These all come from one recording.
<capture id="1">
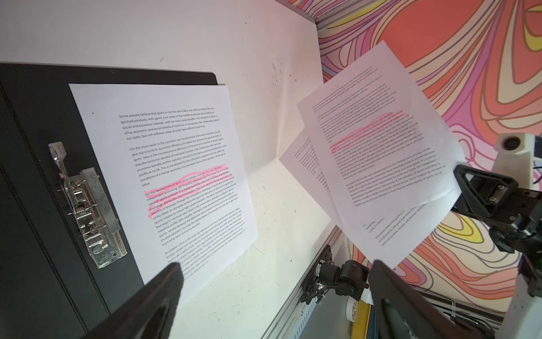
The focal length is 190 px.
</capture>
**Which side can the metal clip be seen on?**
Left.

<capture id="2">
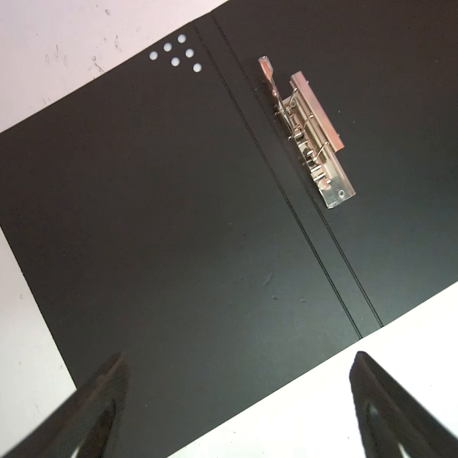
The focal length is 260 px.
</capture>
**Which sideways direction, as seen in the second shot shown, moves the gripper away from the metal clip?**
Left.

